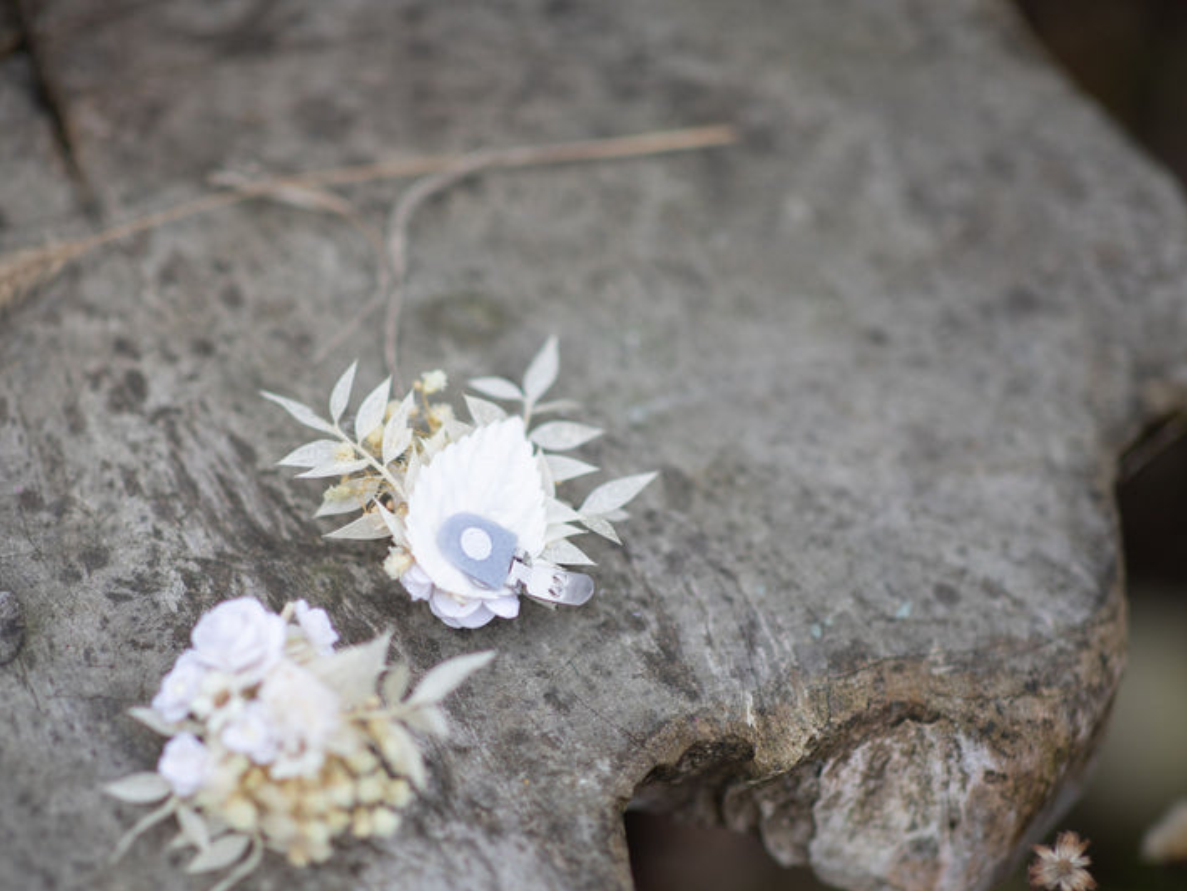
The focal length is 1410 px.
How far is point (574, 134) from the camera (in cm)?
37.7
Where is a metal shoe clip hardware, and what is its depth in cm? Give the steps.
Pixel: (507, 562)
Opposite edges: (438, 529), (587, 599)
Apparent span = √((587 - 438)² + (599 - 529)²) = 165 px
Real span ≈ 3.2 cm
Distance from the camera = focal length × real span / apparent span = 1410 × 3.2 / 165 = 27.3 cm
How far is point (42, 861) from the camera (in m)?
0.248
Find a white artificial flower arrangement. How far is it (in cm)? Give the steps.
Pixel: (463, 488)
Opposite edges: (268, 397), (617, 540)
Apparent span = √((617 - 268)² + (540 - 397)²) = 377 px
Real span ≈ 7.6 cm
Distance from the camera = focal length × real span / apparent span = 1410 × 7.6 / 377 = 28.4 cm
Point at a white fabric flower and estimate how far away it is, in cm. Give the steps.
Pixel: (472, 522)
Opposite edges: (447, 624), (507, 417)
Apparent span = √((507 - 447)² + (624 - 417)²) = 216 px
Real span ≈ 4.3 cm
Distance from the camera = focal length × real span / apparent span = 1410 × 4.3 / 216 = 28.1 cm
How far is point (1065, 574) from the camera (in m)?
0.315
